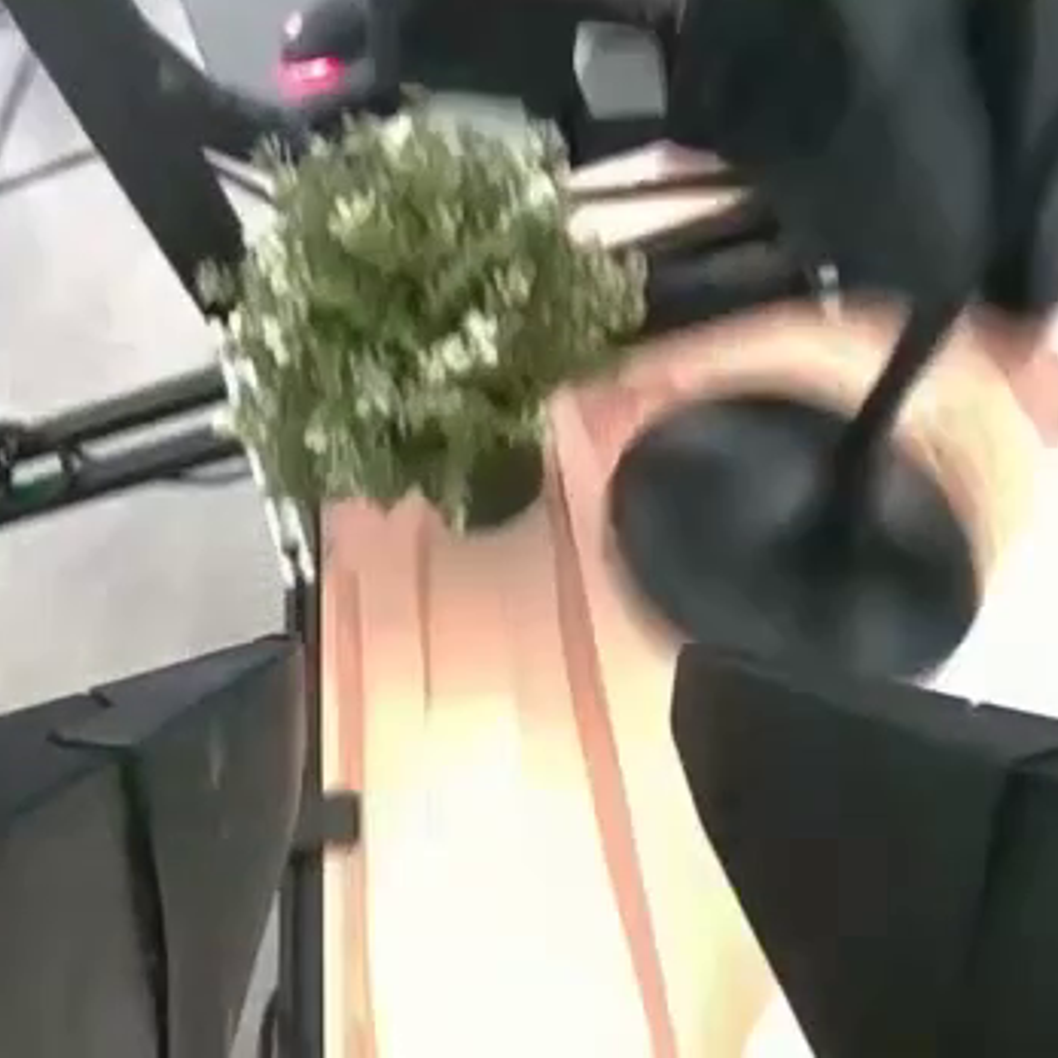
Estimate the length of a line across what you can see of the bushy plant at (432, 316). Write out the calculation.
Real span ≈ 16.8 cm
Edges: (239, 288), (622, 344)
Span in the image = √((622 - 239)² + (344 - 288)²) = 387 px
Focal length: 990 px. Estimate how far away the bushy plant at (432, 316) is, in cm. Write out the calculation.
Depth = focal length × real span / span in the image = 990 × 16.8 / 387 = 43.0 cm
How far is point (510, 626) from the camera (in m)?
0.50
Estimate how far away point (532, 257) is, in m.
0.42
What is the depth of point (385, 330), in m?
0.40
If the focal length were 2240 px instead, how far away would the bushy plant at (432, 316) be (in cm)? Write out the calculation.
Depth = focal length × real span / span in the image = 2240 × 16.8 / 387 = 97.2 cm
